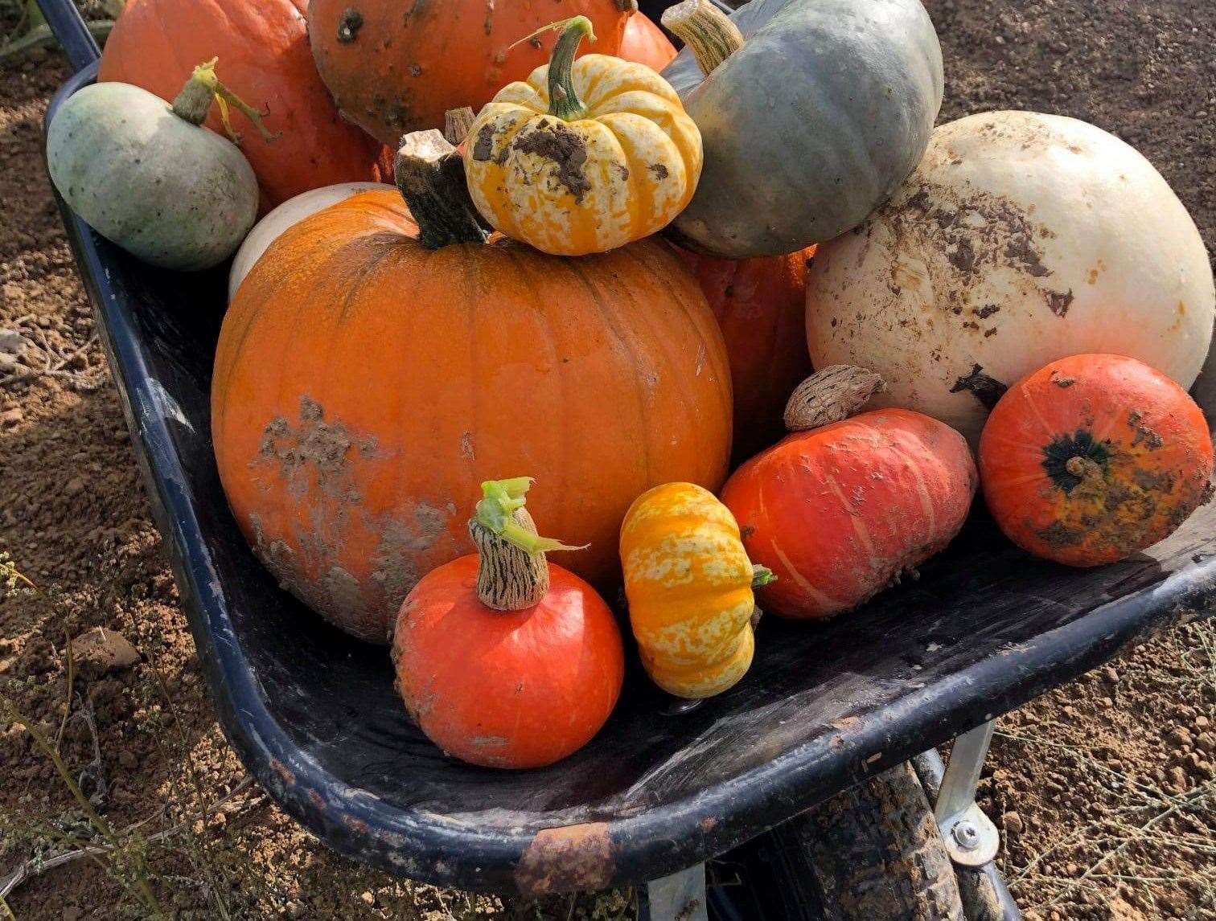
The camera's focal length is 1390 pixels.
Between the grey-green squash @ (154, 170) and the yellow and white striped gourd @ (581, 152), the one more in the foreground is the yellow and white striped gourd.
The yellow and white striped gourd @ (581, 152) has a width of 5.2 in.
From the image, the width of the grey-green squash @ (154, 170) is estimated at 6.1 in.
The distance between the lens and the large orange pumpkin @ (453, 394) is 32.2 in.
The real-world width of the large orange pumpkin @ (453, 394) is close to 12.1 in.
